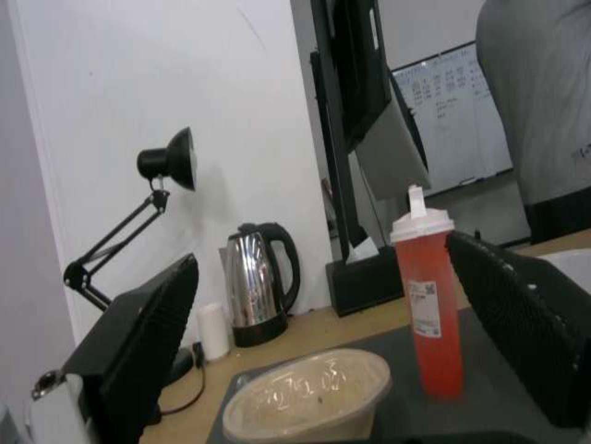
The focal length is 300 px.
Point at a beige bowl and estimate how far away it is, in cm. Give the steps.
Pixel: (308, 394)
Endpoints: (230, 399), (386, 393)
Size in pixels = sqrt((386 - 230)^2 + (399 - 393)^2) = 156 px
Actual size ≈ 20.5 cm
Distance = focal length * actual size / size in pixels = 300 * 20.5 / 156 = 39.4 cm
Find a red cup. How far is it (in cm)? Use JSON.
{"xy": [431, 308], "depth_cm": 40.5}
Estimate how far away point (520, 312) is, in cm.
8.3
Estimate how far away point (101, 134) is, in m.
0.941
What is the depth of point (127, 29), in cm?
92.2
